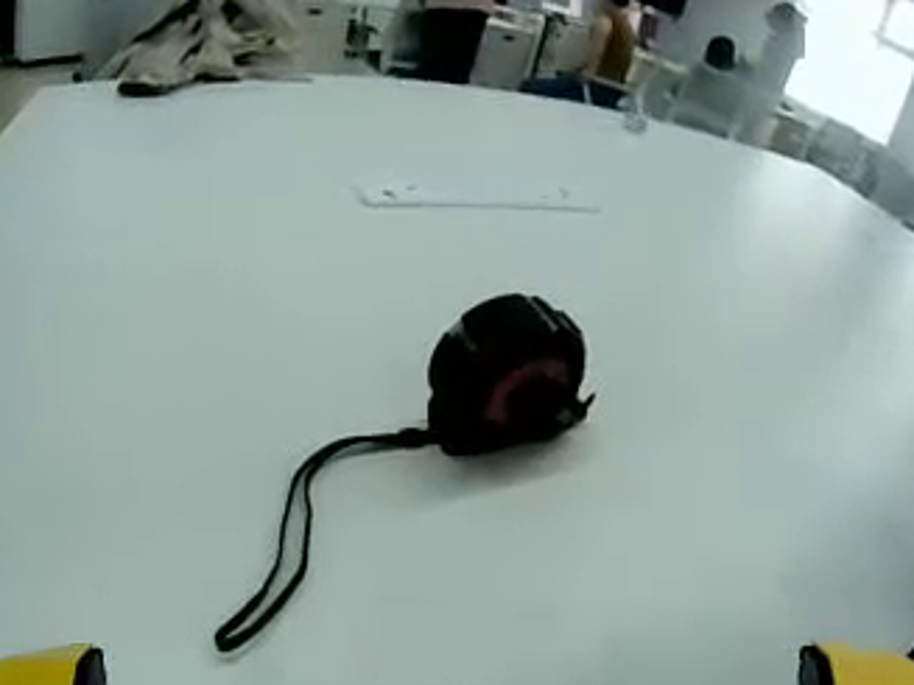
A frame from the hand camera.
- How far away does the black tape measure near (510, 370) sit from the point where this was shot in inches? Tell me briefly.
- The black tape measure near (510, 370) is at a depth of 11.8 inches.
